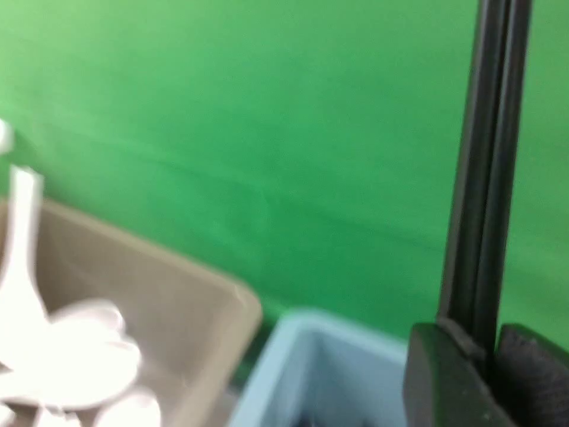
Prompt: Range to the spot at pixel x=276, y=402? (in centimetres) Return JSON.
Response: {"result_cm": 32.9}

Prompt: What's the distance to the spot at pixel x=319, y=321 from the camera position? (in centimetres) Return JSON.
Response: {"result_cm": 39.3}

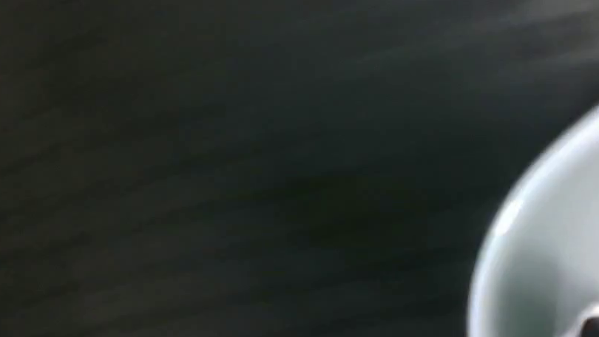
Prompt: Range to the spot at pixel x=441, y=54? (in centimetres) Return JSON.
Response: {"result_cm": 13.8}

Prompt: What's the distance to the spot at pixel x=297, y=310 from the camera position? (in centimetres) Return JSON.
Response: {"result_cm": 15.3}

